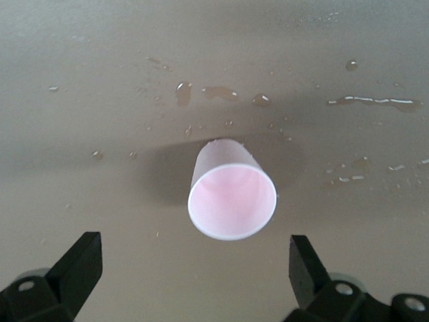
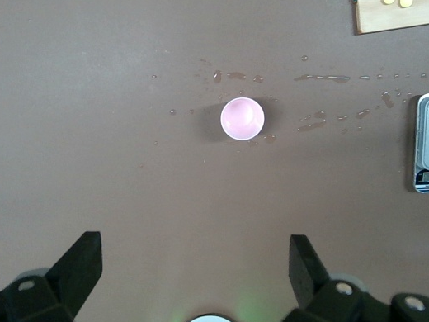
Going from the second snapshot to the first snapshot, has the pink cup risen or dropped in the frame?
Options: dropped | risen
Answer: dropped
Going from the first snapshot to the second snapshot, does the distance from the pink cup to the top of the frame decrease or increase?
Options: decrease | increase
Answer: decrease
